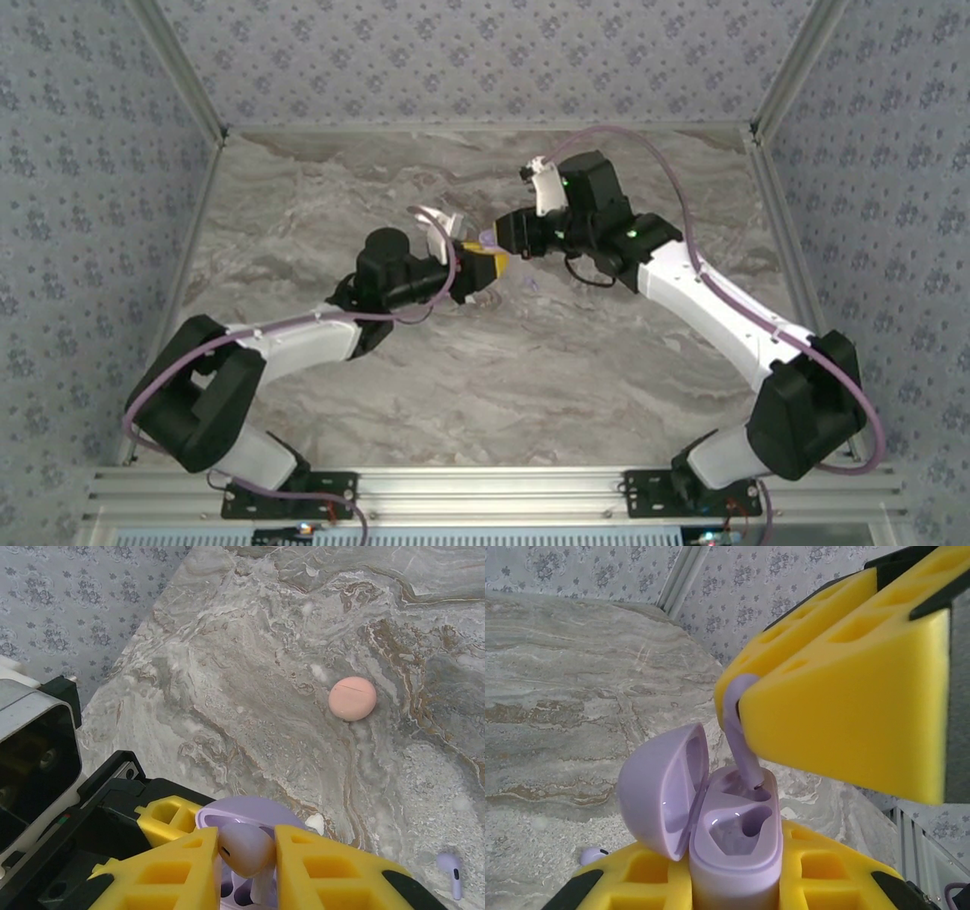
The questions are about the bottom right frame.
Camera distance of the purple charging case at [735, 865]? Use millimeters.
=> In this image, the depth of the purple charging case at [735, 865] is roughly 57 mm.
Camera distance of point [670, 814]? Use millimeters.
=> In this image, the depth of point [670, 814] is roughly 67 mm.
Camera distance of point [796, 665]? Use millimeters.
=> In this image, the depth of point [796, 665] is roughly 63 mm.
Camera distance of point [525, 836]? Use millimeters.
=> In this image, the depth of point [525, 836] is roughly 230 mm.
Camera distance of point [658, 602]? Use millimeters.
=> In this image, the depth of point [658, 602] is roughly 749 mm.
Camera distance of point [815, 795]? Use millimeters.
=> In this image, the depth of point [815, 795] is roughly 503 mm.
